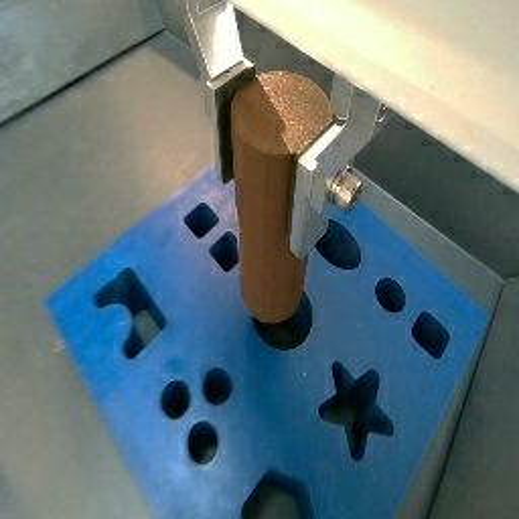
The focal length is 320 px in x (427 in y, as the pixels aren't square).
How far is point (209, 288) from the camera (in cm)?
23.1
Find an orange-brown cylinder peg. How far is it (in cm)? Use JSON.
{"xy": [276, 116], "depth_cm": 11.8}
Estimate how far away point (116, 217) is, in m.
0.320
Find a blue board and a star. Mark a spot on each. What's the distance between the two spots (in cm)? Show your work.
Blue board: pixel (203, 414), depth ≈ 19.2 cm
Star: pixel (353, 406), depth ≈ 23.4 cm
Difference across the image ≈ 10.6 cm
Depth difference = 23.4 - 19.2 = 4.2 cm
Distance = √(difference across the image² + depth difference²) = √(10.6² + 4.2²) = 11.4 cm
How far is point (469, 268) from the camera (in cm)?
30.8
